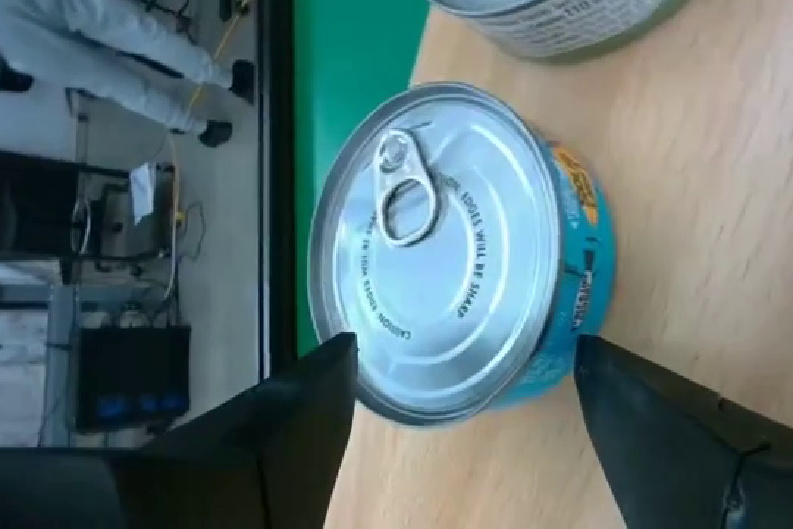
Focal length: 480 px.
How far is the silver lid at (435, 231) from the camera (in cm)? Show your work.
Physical size ~ 8.1 cm
Edges: (435, 84), (435, 420)
Size in pixels = 420 - 84 = 336 px
Distance from the camera = focal length * physical size / size in pixels = 480 * 8.1 / 336 = 11.6 cm
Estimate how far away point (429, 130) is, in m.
0.12
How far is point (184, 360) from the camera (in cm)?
253.3
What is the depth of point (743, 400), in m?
0.10
